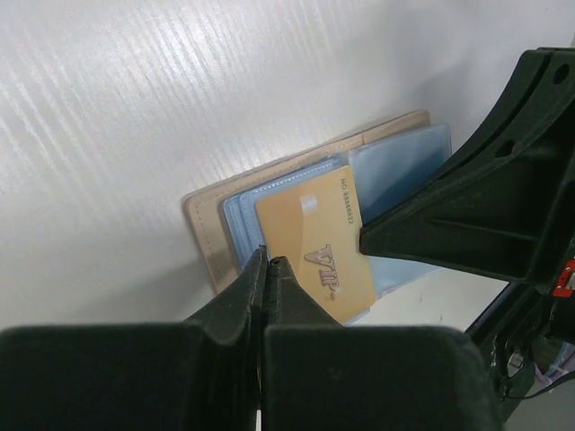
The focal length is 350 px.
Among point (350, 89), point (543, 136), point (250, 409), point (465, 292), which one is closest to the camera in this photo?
point (250, 409)

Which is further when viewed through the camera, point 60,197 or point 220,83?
point 220,83

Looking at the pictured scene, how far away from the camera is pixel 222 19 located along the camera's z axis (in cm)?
14.5

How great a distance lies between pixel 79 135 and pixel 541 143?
7.22 inches

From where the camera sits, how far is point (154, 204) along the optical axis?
143 mm

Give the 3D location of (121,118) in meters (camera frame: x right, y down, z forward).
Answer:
(-0.063, -0.038, 0.131)

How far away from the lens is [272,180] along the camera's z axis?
16.6 centimetres

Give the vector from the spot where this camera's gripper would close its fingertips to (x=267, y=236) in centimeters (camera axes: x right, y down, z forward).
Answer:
(-0.4, -1.1, 1.4)

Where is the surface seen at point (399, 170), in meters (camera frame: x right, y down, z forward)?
(0.061, -0.028, 0.197)

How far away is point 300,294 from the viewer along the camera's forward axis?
0.10 meters

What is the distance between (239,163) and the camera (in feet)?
0.52

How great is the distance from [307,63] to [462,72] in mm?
129

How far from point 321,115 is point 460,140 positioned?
4.93 inches

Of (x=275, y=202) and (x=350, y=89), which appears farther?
(x=350, y=89)

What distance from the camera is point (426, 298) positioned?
0.845 ft

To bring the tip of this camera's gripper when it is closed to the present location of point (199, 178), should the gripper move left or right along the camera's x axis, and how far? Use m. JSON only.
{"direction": "left", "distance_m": 0.033}

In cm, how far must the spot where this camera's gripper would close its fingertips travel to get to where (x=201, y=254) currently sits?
3.4

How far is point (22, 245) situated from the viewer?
4.77 inches

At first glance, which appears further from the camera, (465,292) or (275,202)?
(465,292)

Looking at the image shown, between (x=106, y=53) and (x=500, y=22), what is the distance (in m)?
0.27

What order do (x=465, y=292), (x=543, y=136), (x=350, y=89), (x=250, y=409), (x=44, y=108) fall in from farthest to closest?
(x=465, y=292), (x=350, y=89), (x=543, y=136), (x=44, y=108), (x=250, y=409)

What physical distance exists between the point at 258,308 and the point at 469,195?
125mm

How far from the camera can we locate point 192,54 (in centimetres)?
14.1

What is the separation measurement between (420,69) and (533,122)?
91 mm

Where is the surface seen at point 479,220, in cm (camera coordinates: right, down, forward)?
(9.2, 0.0, 17.0)

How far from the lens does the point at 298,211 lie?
167mm

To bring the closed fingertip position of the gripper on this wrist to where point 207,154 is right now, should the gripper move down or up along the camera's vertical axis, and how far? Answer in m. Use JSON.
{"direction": "up", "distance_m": 0.047}
